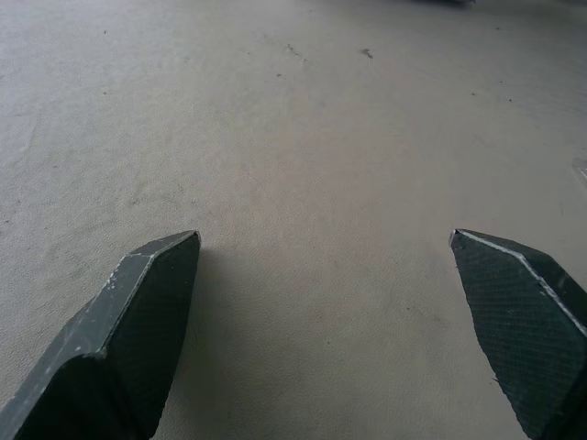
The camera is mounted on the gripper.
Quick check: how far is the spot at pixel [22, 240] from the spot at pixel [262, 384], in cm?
7.6 centimetres

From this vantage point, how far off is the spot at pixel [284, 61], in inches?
7.0 inches

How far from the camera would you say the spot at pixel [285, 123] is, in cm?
14.8 centimetres

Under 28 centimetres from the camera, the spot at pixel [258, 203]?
yes

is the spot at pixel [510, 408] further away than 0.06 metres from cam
yes

